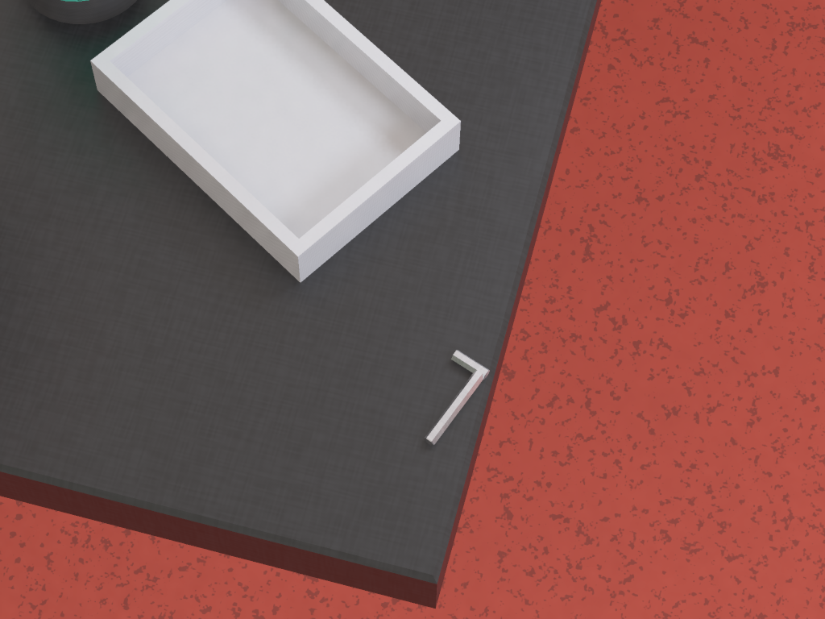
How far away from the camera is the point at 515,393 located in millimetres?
1469

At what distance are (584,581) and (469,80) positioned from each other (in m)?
0.702

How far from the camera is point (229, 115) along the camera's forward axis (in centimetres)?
75.5

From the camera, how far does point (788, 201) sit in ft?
5.051

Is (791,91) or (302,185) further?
(791,91)

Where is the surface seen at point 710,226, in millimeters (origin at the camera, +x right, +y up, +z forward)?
(220, 61, 1530)

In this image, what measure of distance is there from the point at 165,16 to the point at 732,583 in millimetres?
780

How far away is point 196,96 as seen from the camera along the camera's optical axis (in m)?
0.759

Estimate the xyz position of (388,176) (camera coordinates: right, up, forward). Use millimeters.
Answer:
(-8, 46, 725)

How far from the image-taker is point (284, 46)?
0.769m

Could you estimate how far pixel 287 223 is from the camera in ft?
2.414

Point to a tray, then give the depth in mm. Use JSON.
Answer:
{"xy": [279, 118], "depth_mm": 755}

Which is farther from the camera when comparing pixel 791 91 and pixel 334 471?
pixel 791 91

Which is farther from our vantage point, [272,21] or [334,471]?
[272,21]

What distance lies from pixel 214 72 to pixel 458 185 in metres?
0.100

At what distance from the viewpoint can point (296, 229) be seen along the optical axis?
73.5 cm

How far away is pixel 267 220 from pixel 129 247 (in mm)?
54

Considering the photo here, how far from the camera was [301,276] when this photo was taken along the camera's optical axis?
726mm
